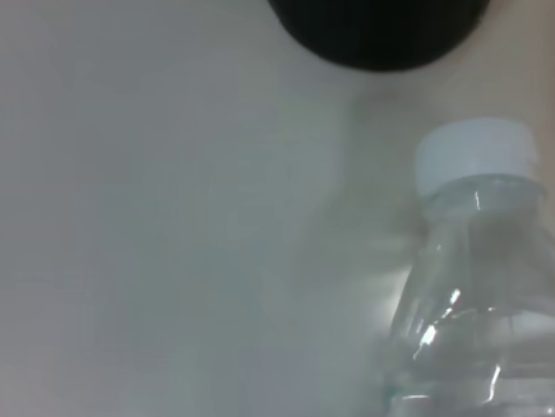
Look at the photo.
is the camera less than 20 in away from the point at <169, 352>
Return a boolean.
true

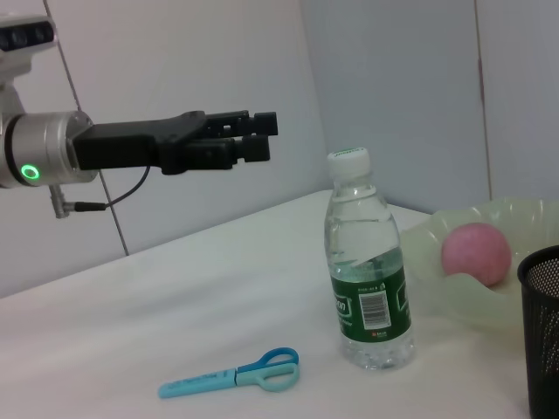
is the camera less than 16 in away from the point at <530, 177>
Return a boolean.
false

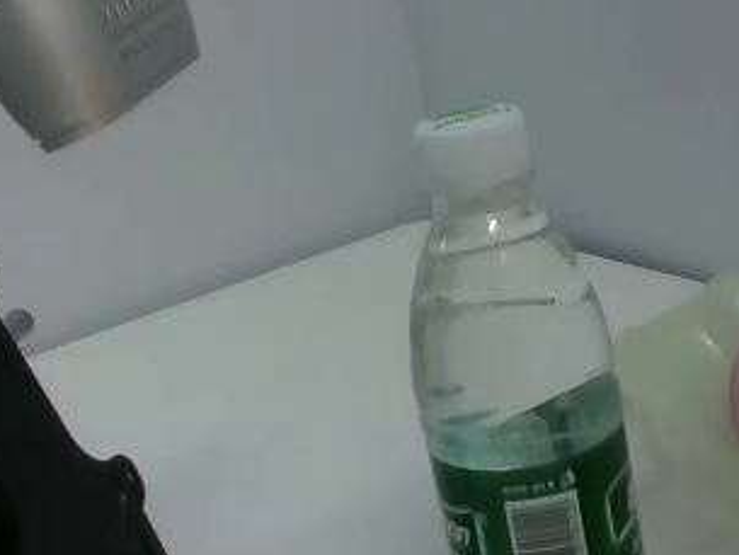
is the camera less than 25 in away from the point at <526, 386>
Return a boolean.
true

